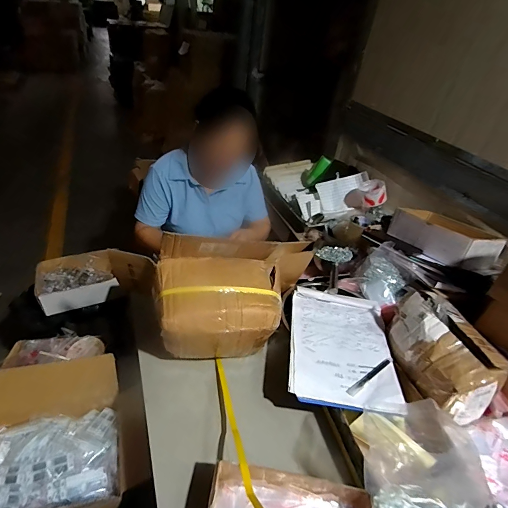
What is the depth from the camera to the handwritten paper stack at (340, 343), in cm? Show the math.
Edges: (348, 296), (348, 409)
Physical size parallel to the image plane ≈ 24.9 cm
Size in the image = 409 - 296 = 113 px
Focal length ≈ 340 px
Distance from the camera = focal length × physical size / size in the image = 340 × 24.9 / 113 = 74.9 cm
